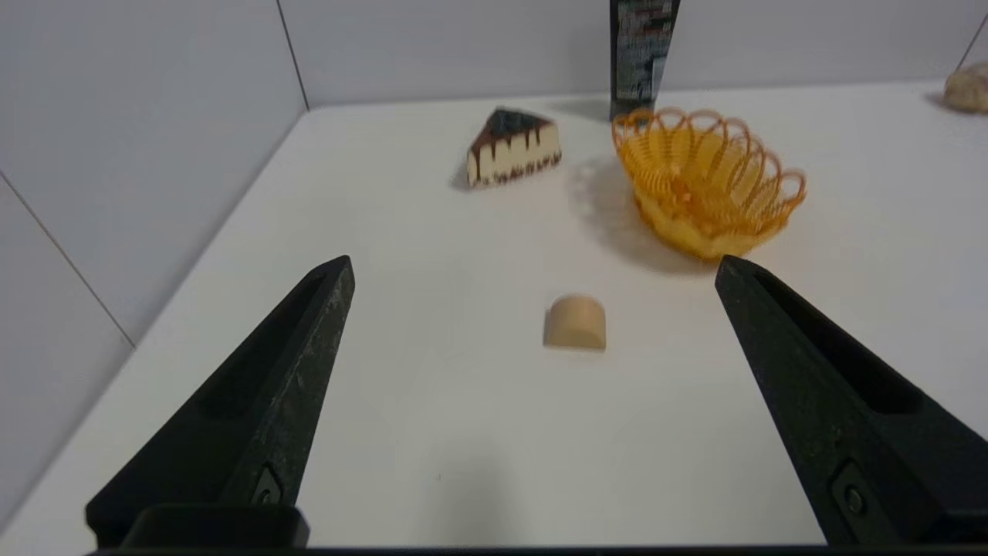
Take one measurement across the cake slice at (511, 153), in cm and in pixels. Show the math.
Real span ≈ 6.6 cm
Edge pixels: (504, 108), (516, 178)
Span in the image = √((516 − 504)² + (178 − 108)²) = 71 px
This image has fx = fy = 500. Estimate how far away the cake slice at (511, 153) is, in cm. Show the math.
Distance = focal length × real span ÷ span in the image = 500 × 6.6 ÷ 71 = 46.5 cm
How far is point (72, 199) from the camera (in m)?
0.292
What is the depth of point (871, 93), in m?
0.585
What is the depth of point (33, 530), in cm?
24.3
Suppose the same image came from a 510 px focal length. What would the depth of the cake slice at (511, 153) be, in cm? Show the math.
Distance = focal length × real span ÷ span in the image = 510 × 6.6 ÷ 71 = 47.4 cm
